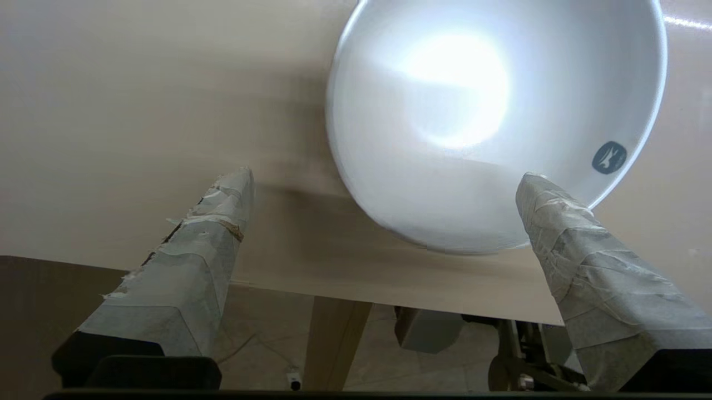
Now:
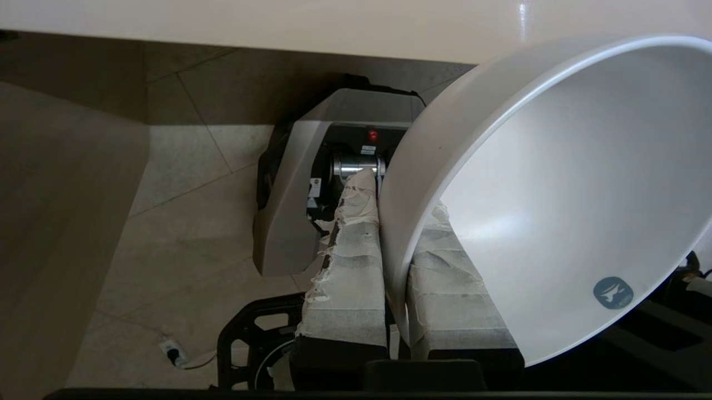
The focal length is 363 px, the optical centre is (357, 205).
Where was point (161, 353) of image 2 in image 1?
[286, 382]
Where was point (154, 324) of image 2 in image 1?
[287, 355]
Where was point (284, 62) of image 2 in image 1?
hidden
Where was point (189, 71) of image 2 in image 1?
hidden
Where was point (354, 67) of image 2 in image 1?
hidden
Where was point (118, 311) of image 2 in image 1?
[264, 336]
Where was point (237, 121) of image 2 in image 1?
hidden
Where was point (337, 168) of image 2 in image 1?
hidden
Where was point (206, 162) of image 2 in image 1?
hidden
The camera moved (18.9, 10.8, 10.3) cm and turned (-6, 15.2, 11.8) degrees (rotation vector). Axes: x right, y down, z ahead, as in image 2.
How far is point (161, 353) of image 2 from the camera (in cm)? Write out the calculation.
In image 1: (286, 382)
Lens distortion: small
Without the rotation = (286, 382) rotated by (6, -15.2, -11.8) degrees = (222, 369)
Parallax in x = 222 - 161 = 61 px
Pixels from centre = 222 - 357 = -135 px
Depth = (focal length × move right - pixels from centre × move ahead) / parallax = (363 × 18.9 - (-135) × 10.3) / 61 = (6860.7 - (-1390.5)) / 61 = 8251.2 / 61 = 135.3 cm
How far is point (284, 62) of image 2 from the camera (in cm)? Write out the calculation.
In image 1: hidden, so can't triangulate
Depth by eye ≈ 106.5 cm
